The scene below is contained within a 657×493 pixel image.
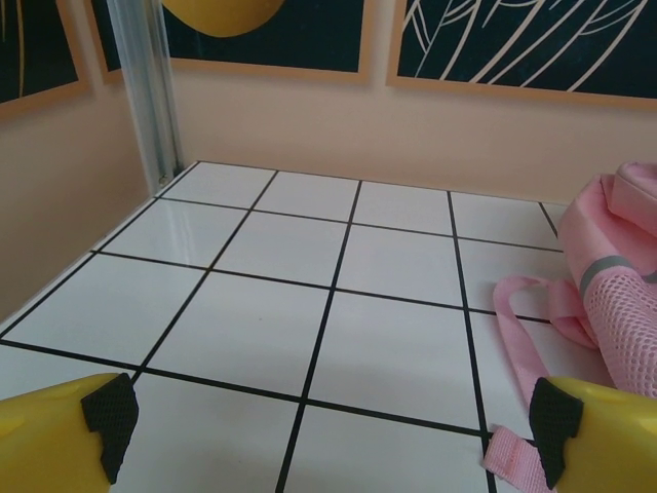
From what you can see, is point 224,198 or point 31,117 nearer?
point 31,117

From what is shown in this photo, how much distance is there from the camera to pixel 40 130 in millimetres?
334

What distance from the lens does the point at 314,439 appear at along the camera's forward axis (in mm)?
209

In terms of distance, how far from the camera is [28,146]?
322 mm

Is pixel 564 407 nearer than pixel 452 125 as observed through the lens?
Yes

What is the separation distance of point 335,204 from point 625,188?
0.245m

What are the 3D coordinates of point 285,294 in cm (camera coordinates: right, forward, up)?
(-3.0, 30.3, -3.4)

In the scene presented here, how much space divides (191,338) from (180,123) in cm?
32.4

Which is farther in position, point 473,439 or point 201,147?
point 201,147

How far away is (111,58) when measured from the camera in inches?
16.24

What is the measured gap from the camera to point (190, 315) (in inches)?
10.99

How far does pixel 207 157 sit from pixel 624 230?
1.426ft

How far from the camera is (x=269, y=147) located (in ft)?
1.605

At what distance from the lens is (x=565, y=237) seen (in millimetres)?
282

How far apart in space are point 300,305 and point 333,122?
253mm

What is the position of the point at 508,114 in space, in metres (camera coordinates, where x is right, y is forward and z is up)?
(0.194, 0.429, 0.143)

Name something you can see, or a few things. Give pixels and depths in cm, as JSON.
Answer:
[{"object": "loose strap", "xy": [519, 340], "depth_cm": 27.3}]

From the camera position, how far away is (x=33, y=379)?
0.231m
